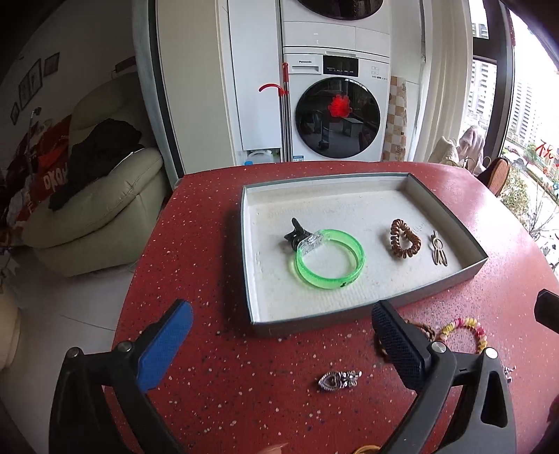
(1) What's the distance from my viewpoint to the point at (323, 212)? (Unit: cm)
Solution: 30.2 centimeters.
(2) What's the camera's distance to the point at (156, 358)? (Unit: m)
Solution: 0.066 meters.
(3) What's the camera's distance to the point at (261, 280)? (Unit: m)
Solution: 0.225 meters.
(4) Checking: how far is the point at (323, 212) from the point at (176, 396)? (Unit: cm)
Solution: 28.7 centimeters.
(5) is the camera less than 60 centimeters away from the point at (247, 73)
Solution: No.
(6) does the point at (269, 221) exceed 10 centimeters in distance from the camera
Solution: Yes.
